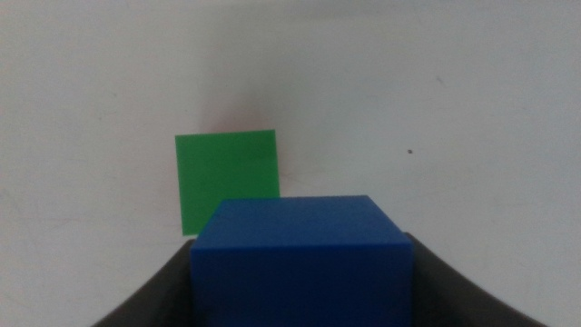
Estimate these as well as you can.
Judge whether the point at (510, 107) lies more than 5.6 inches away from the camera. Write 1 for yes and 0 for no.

1

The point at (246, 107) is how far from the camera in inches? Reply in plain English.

The camera is separated from the point at (246, 107) by 11.7 inches.

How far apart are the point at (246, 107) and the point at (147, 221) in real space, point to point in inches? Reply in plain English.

Going straight from the point at (246, 107) to the point at (147, 221) covers 4.2 inches.

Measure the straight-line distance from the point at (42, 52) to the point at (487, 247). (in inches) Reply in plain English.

From the point at (42, 52) to the point at (487, 247) it is 13.6 inches.

